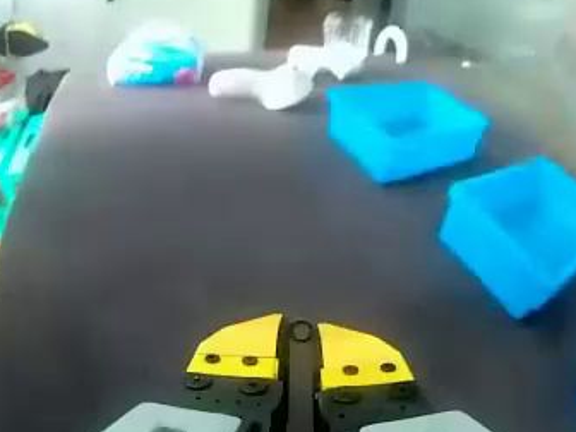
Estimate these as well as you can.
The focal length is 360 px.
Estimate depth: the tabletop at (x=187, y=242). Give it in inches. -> 10.8 inches from the camera.
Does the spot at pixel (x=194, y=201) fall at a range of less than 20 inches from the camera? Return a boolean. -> True
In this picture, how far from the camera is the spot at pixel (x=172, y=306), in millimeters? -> 230 millimeters, roughly.
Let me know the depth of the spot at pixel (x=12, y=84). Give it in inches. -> Depth: 47.1 inches.
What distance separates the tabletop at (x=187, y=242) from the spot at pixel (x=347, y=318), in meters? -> Close to 0.130 meters.
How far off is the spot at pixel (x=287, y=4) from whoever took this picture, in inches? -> Around 58.1 inches.
